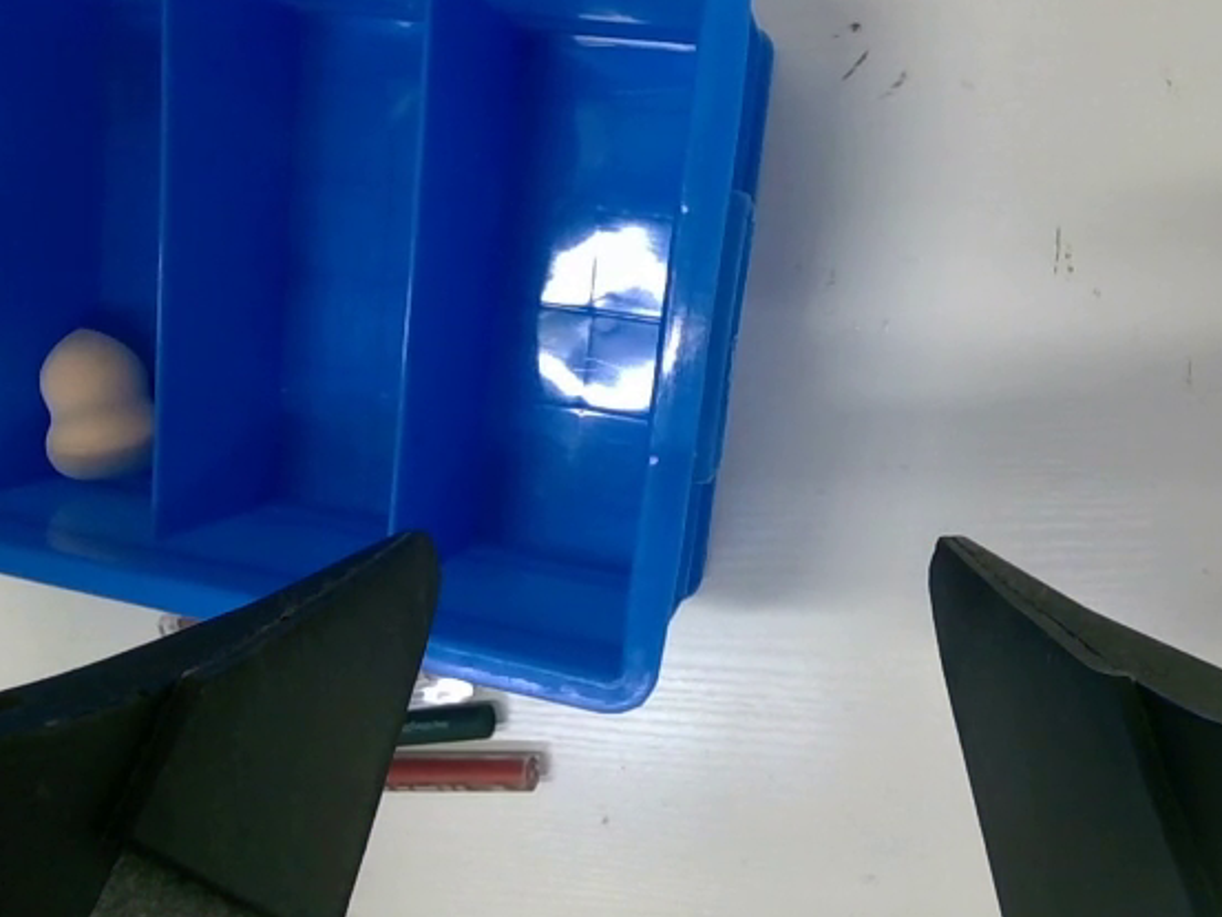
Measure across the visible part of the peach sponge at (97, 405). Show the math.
Actual size ≈ 5.4 cm
Opposite edges: (91, 331), (103, 478)
Apparent size = √((103 - 91)² + (478 - 331)²) = 147 px
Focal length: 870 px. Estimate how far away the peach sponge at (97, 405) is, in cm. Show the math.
Distance = focal length × actual size / apparent size = 870 × 5.4 / 147 = 32.0 cm
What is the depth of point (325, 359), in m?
0.314
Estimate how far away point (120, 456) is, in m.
0.305
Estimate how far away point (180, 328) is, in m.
0.268
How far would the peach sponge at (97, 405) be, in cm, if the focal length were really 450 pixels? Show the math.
Distance = focal length × actual size / apparent size = 450 × 5.4 / 147 = 16.5 cm
